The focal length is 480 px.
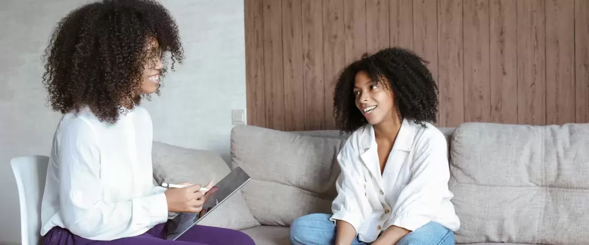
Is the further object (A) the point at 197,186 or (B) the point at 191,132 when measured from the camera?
(B) the point at 191,132

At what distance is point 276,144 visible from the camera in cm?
207

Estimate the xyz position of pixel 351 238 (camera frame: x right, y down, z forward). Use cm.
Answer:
(18, 37, 155)

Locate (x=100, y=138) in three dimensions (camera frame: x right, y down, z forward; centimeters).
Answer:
(-45, 4, 113)

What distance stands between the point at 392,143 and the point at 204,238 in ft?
2.50

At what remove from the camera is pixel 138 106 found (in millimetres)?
1371

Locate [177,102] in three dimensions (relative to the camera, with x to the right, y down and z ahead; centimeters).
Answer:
(-65, -11, 270)

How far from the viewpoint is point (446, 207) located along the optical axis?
1.62 meters

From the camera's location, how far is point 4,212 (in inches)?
118

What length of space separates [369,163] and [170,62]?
1.51 m

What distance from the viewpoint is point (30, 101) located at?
297 centimetres

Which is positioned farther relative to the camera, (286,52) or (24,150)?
(24,150)

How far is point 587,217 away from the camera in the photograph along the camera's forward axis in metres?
1.59

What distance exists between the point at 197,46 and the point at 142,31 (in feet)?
4.83

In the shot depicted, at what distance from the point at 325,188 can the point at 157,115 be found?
49.0 inches

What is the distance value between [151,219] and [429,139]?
0.94m

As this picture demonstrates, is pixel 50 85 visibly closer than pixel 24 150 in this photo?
Yes

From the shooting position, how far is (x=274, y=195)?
6.64 ft

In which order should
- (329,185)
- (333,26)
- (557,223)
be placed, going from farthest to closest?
(333,26), (329,185), (557,223)

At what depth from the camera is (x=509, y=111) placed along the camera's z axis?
209cm

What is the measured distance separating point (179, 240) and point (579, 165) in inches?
52.5

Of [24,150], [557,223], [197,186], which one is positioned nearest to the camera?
[197,186]

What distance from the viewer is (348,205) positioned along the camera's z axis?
1.62m
